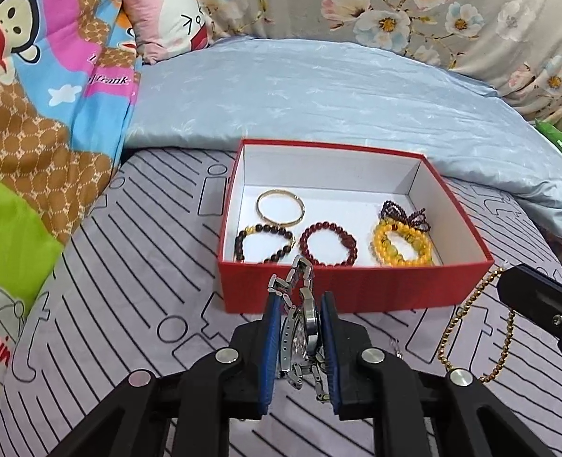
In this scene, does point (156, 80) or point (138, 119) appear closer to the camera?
point (138, 119)

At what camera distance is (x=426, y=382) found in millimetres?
68

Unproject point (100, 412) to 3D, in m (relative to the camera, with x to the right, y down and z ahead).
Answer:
(-0.048, 0.047, 0.053)

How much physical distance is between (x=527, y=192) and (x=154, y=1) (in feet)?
3.48

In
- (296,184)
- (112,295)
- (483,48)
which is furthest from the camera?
(483,48)

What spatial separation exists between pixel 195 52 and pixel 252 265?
2.921 feet

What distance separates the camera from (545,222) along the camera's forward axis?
0.41 metres

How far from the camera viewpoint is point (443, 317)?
23.3 cm

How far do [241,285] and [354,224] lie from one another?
0.551 ft

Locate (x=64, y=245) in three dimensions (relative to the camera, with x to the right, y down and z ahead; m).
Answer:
(-0.288, 0.023, 0.305)

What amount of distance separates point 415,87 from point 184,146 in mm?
688

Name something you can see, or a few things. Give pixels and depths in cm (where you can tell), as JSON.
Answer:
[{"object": "floppy metal watch", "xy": [299, 324]}, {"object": "red box", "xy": [354, 290], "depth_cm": 20.8}, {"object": "slinky gold chain", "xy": [477, 329]}]

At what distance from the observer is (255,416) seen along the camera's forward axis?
2.64 inches

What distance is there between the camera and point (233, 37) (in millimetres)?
912

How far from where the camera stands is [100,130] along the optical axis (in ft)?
1.19

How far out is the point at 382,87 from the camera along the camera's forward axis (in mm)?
647

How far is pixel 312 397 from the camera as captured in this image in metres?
0.18

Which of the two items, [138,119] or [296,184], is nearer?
[296,184]
